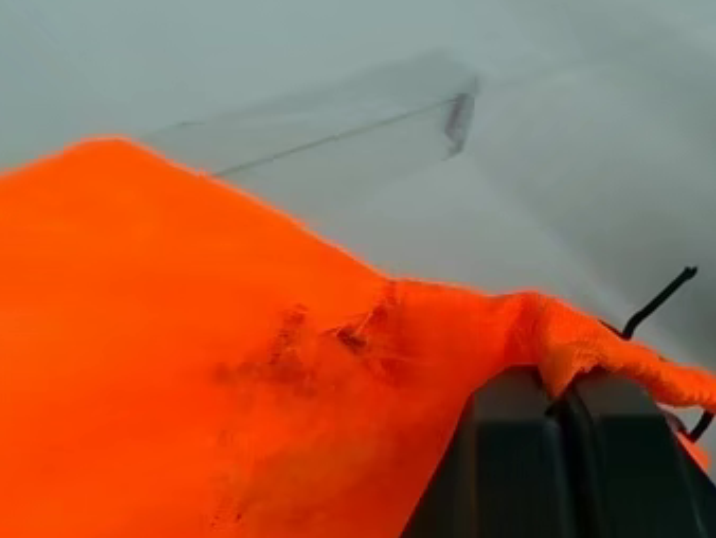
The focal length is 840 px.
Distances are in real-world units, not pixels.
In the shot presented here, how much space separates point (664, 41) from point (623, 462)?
1.081ft

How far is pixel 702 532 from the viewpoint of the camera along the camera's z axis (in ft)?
0.204

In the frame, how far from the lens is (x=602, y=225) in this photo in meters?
0.256

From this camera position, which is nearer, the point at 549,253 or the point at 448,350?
the point at 448,350

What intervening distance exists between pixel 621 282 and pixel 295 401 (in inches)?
5.32

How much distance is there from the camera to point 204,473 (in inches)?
5.07

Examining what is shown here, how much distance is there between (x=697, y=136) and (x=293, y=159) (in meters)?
0.150

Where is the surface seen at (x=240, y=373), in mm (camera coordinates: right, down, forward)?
(-19, 18, 141)

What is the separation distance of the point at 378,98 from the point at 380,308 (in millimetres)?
167

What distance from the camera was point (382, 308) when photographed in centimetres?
14.0

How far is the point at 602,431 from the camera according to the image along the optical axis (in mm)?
72

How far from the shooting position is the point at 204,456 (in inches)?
5.14

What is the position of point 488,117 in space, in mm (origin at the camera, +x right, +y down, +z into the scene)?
(46, -53, 295)

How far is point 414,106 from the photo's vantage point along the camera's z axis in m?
0.294

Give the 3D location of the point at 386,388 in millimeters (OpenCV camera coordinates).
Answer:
(4, 18, 128)

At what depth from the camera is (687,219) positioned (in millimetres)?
263

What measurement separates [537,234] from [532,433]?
0.598 ft

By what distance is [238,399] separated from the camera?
0.137m

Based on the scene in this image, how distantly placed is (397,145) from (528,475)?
21.6cm
